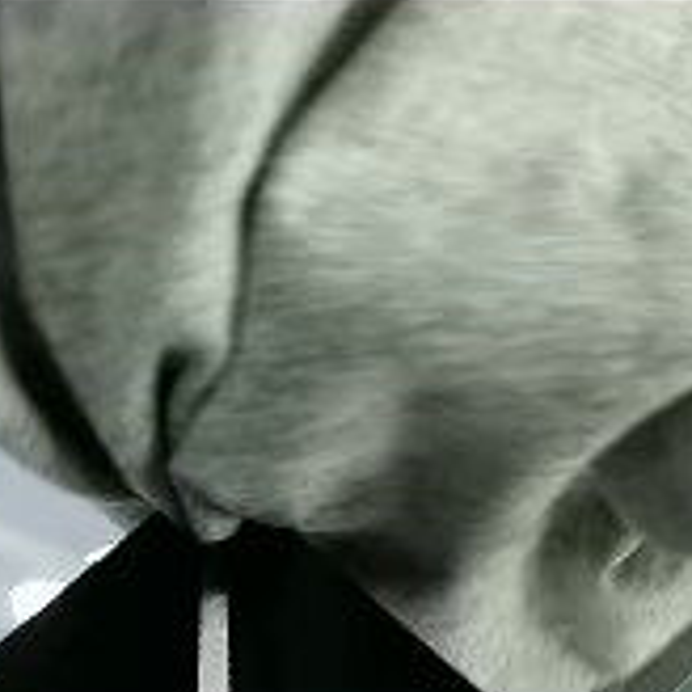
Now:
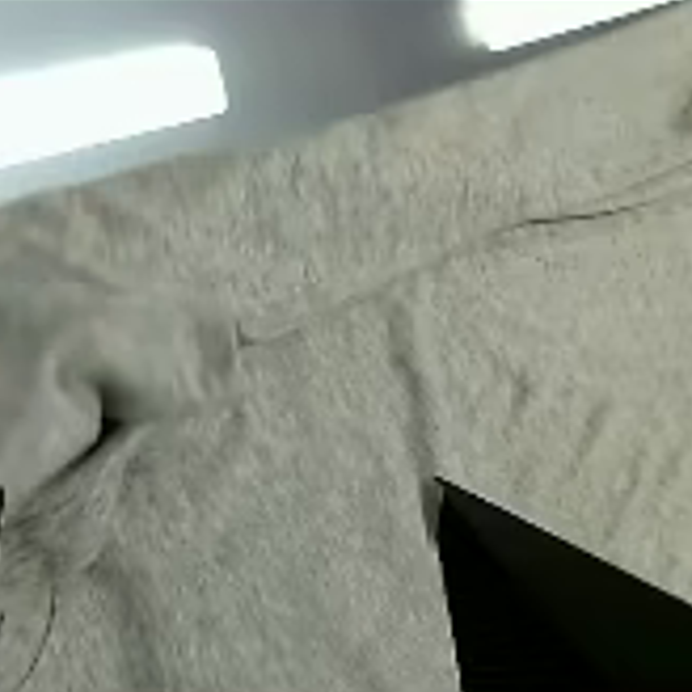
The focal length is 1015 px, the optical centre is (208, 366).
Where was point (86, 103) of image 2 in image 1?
out of view
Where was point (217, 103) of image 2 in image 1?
out of view
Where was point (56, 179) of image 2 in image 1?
out of view
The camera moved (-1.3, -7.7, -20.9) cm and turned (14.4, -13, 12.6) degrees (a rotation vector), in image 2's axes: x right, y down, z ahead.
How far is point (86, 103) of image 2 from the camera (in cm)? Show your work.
In image 1: out of view, so can't triangulate
Depth by eye ~ 34.7 cm
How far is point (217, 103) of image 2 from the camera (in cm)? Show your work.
In image 1: out of view, so can't triangulate
Depth by eye ~ 37.1 cm
